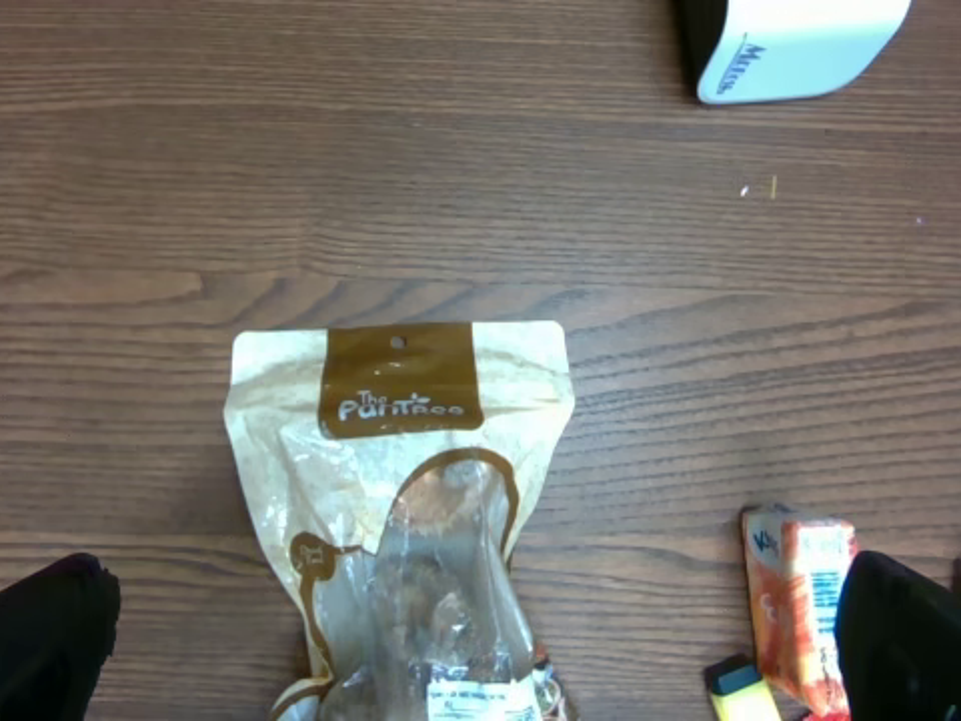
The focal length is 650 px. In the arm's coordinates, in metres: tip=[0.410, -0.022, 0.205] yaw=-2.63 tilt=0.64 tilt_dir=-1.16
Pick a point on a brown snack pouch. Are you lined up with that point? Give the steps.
Brown snack pouch: pixel (397, 421)
Going straight down, the gripper lands at: (422, 519)
Offset right in the image ≈ -0.011 m
Offset up in the image ≈ 0.041 m
Image right, in the arm's axes = (cos(yaw), sin(yaw)) = (cos(-2.63), sin(-2.63)) = (-0.872, -0.490)
Image up, in the arm's axes = (-sin(yaw), cos(yaw)) = (0.490, -0.872)
Move = offset right × image right + offset up × image up = -0.011 × (-0.872, -0.490) + 0.041 × (0.490, -0.872) = (0.030, -0.030) m
Target = tip + move = (0.410, -0.022) + (0.030, -0.030) = (0.440, -0.052) m
Length of the move = √(0.030² + (-0.030)²) = 0.042 m
Lined up (within 0.02 m)? 0.042 ≥ 0.02, so no
